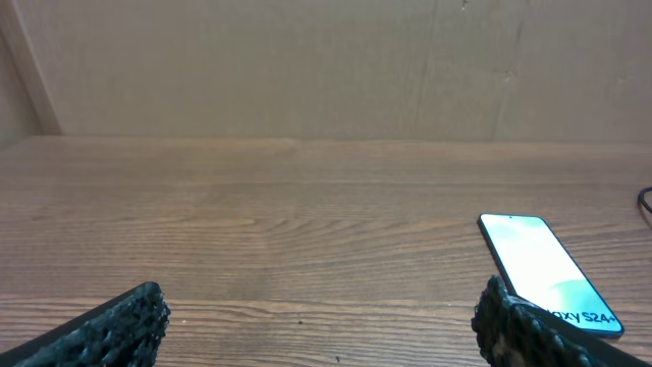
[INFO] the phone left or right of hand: right
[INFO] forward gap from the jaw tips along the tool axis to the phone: 17.4 cm
